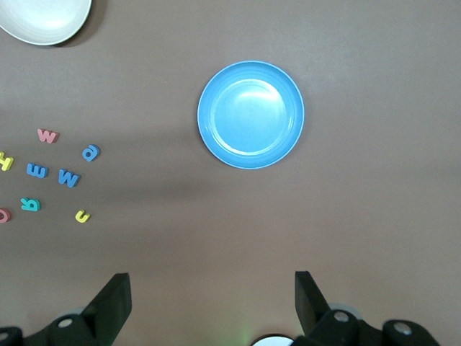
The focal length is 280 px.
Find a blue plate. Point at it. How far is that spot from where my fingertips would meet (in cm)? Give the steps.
Where the fingertips would meet: at (213, 275), depth ≈ 16.4 cm
Blue plate: at (250, 117), depth ≈ 53.4 cm
Ahead = object depth - fingertip depth = 53.4 - 16.4 = 37.0 cm
Right of the fingertips ≈ 4.6 cm
Down from the fingertips ≈ -16.9 cm
Total distance = √(ahead² + right² + down²) = √(37.0² + 4.6² + (-16.9)²) = 40.9 cm
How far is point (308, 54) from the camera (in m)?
0.51
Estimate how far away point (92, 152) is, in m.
0.56
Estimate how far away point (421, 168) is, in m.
0.56
